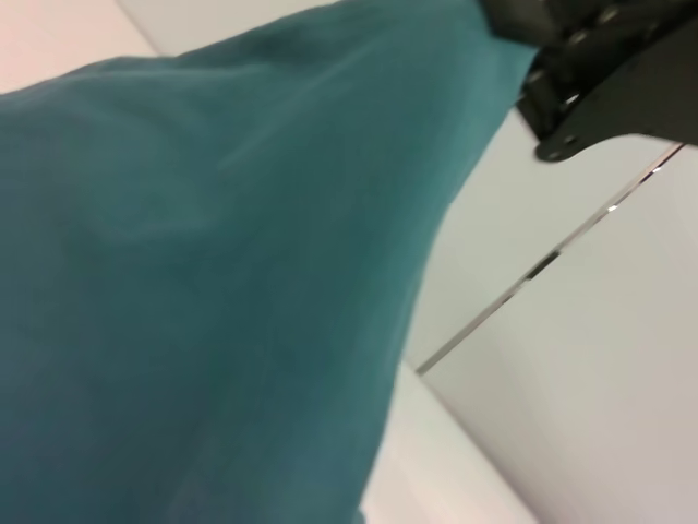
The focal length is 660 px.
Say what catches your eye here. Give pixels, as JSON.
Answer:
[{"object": "shirt", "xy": [218, 272]}]

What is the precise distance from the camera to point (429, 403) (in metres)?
0.682

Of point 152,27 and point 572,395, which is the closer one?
point 572,395

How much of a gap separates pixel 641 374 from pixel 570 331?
0.075m

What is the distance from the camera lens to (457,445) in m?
0.647

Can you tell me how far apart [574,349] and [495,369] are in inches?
3.16

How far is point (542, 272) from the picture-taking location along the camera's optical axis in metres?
0.682

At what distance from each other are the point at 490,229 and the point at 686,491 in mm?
308

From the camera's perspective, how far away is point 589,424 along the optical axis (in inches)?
25.82

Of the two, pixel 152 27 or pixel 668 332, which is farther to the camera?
pixel 152 27

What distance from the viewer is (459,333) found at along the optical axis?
71.2cm

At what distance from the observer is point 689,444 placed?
0.622m

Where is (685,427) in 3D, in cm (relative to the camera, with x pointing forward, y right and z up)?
(62.4, 32.0, -15.0)

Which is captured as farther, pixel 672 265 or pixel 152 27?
pixel 152 27

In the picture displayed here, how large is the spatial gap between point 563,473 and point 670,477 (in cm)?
9.5

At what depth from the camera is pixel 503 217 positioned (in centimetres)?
70.1

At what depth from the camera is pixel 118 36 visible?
0.798 meters

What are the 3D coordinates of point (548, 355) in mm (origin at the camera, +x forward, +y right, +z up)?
(675, 208, -90)
